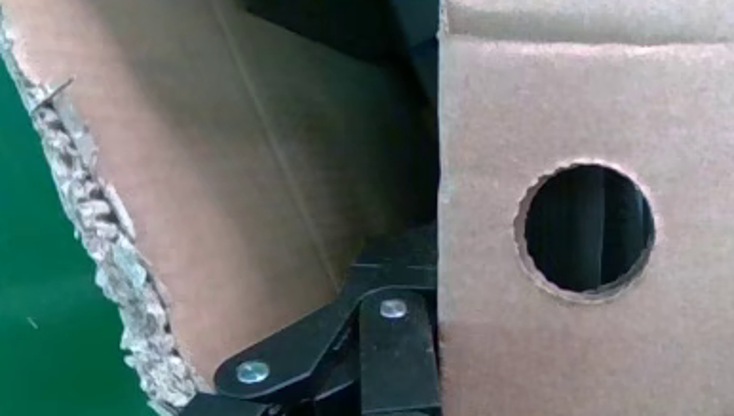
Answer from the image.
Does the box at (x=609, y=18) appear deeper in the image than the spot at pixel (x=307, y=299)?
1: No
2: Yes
1
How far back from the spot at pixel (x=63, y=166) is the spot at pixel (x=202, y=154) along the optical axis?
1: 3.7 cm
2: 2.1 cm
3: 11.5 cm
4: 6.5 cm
4
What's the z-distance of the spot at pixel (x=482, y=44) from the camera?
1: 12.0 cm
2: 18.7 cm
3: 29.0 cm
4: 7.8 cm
1
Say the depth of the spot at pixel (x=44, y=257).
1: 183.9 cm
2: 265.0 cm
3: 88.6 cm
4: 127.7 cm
4
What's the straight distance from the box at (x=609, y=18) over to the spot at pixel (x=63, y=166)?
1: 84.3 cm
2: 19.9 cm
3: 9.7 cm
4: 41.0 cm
2
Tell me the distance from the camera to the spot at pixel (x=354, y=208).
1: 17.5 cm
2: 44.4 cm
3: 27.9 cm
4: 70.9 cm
2
